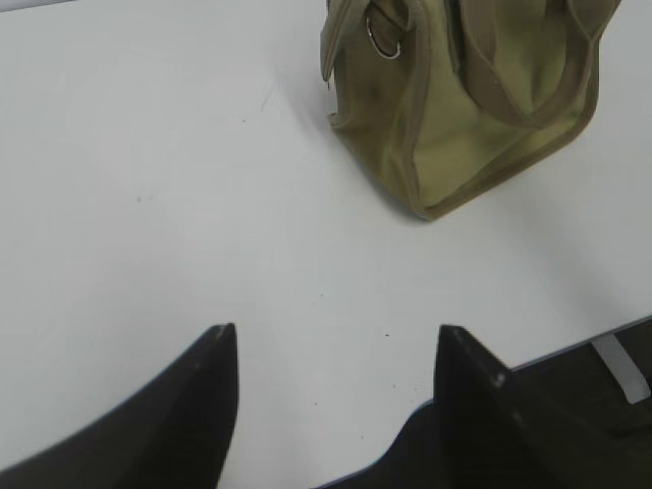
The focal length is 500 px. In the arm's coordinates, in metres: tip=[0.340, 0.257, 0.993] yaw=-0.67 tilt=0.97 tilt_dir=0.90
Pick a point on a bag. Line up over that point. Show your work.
Bag: at (464, 112)
Spot straight below the gripper: below the image
Offset right in the image ~ 0.095 m
Offset up in the image ~ 0.234 m
Image right, in the arm's axes = (cos(yaw), sin(yaw)) = (cos(-0.67), sin(-0.67)) = (0.784, -0.621)
Image up, in the arm's axes = (-sin(yaw), cos(yaw)) = (0.621, 0.784)
Move = offset right * image right + offset up * image up = 0.095 * (0.784, -0.621) + 0.234 * (0.621, 0.784) = (0.220, 0.124) m
Target = tip + move = (0.340, 0.257) + (0.220, 0.124) = (0.560, 0.381) m
Length of the move = sqrt(0.220**2 + 0.124**2) = 0.253 m
Lined up before the move (within 0.02 m)? 0.253 >= 0.02, so no
